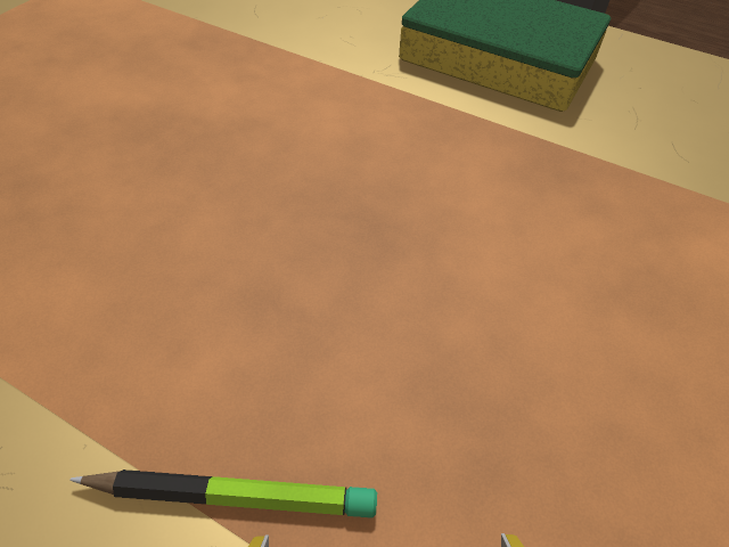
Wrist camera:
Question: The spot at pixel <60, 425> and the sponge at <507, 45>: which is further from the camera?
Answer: The sponge at <507, 45>.

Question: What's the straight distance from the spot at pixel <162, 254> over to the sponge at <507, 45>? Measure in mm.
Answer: 208 mm.

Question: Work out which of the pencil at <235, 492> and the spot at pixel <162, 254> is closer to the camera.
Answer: The pencil at <235, 492>.

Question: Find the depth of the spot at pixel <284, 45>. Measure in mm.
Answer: 343 mm.

